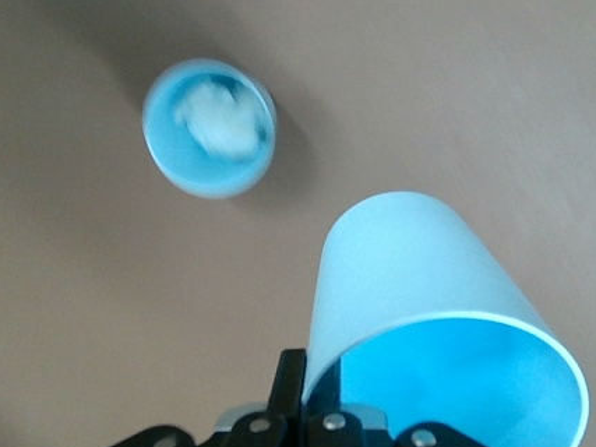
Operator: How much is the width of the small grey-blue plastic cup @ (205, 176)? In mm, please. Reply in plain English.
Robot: 86 millimeters, roughly.
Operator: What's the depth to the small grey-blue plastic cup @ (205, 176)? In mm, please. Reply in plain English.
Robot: The small grey-blue plastic cup @ (205, 176) sits about 352 millimeters away.
